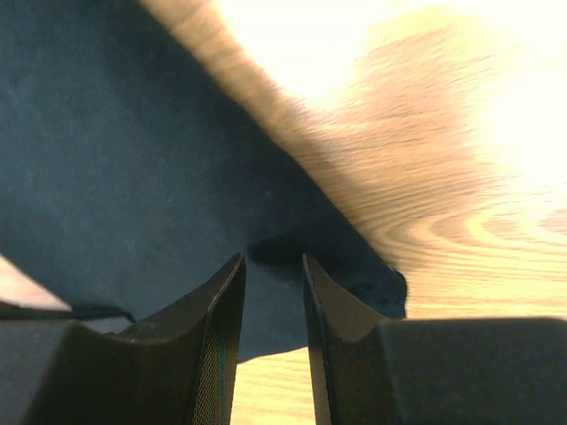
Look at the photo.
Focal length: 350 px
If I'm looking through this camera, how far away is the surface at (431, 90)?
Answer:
137 mm
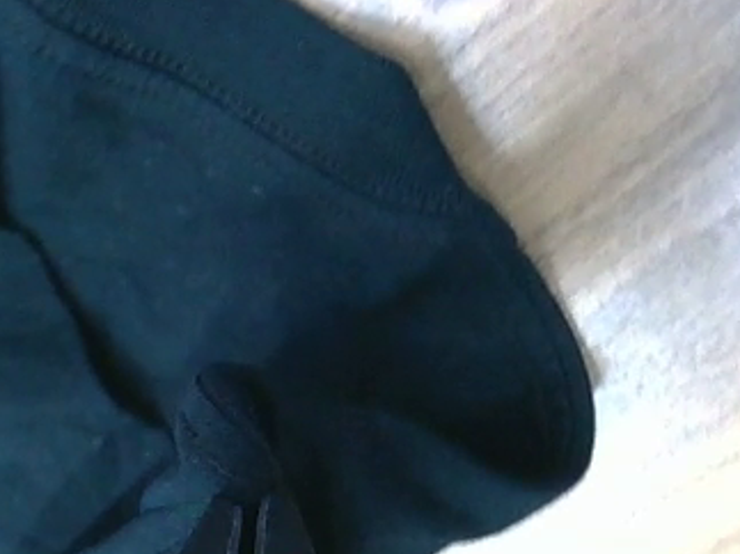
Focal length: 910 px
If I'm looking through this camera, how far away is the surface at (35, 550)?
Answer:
210 mm
